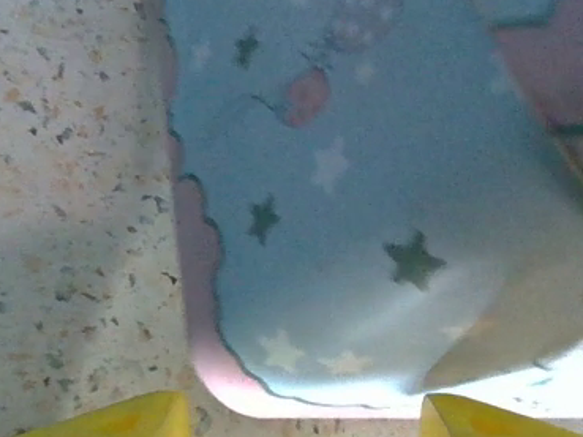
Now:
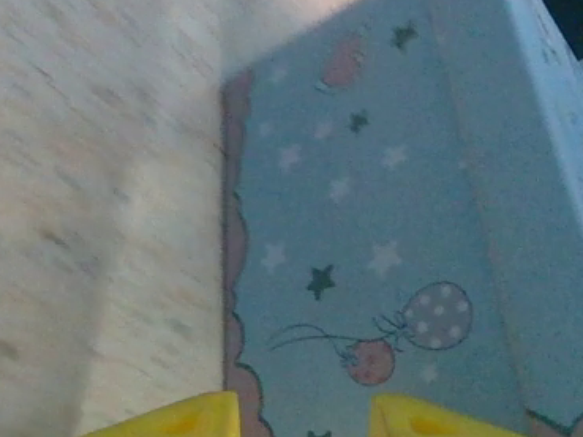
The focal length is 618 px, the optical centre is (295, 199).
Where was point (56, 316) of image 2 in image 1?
[21, 173]
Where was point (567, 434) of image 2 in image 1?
moved
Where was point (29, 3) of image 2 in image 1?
out of view
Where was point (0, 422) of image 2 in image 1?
out of view
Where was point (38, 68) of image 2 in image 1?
out of view
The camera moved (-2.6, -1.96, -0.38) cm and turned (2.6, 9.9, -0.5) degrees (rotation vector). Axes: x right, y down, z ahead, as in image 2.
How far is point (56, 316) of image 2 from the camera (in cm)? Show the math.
Same point in image 1: (21, 173)
Lens distortion: small
With the camera's turn undone = (21, 173) rotated by (-2.6, -9.9, 0.5) degrees = (-118, 197)
Parallax in x = -118 - 56 = -174 px
Pixels from centre = -118 - 295 = -413 px
Depth = (focal length * move right - pixels from centre * move ahead) / parallax = (618 * (-2.6) - (-413) * (-0.38)) / (-174) = (-1606.8 - 156.94) / (-174) = -1763.74 / (-174) = 10.1 cm
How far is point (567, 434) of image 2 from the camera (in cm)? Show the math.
Same point in image 1: it moved, so can't triangulate
Depth ~ 8.4 cm
